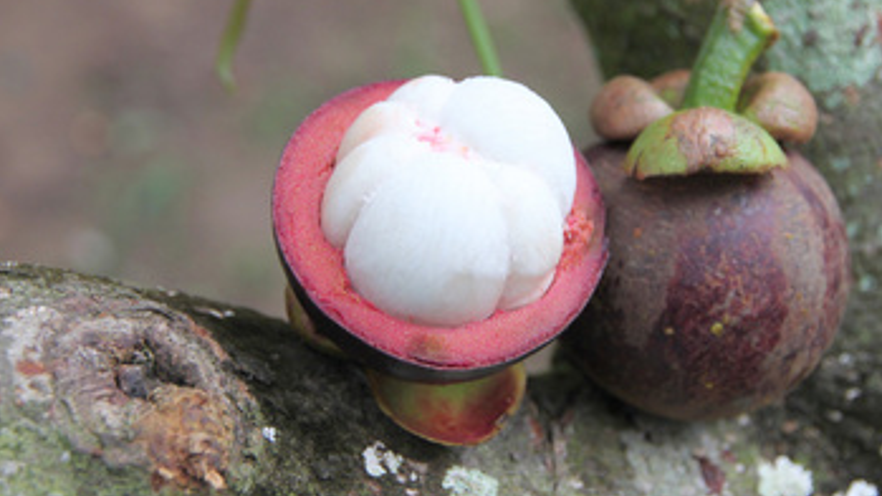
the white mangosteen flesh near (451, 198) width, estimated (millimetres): 47
